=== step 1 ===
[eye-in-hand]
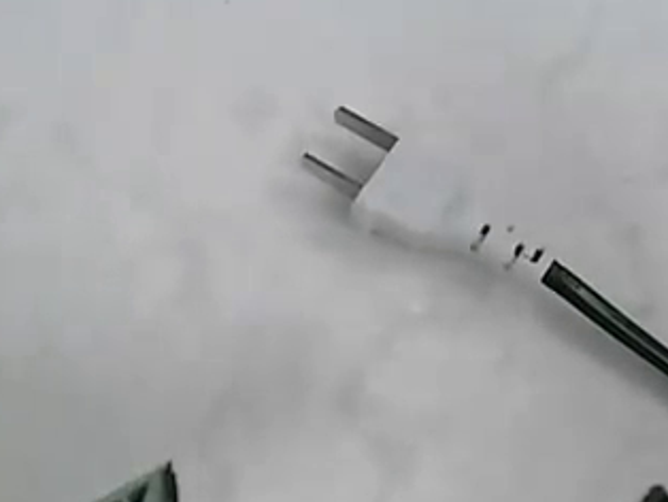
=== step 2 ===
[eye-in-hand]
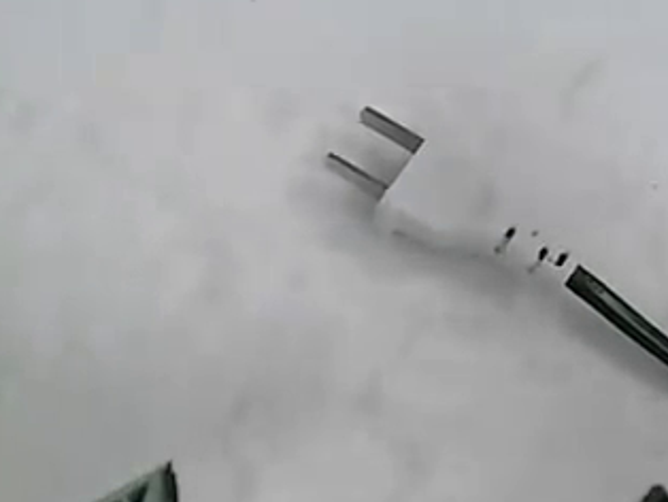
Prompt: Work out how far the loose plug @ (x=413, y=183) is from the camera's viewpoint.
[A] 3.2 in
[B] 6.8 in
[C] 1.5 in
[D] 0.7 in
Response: B

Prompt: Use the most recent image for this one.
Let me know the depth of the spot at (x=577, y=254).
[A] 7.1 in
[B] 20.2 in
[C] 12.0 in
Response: A

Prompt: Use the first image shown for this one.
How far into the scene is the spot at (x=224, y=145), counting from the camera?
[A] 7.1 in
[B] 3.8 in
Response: A

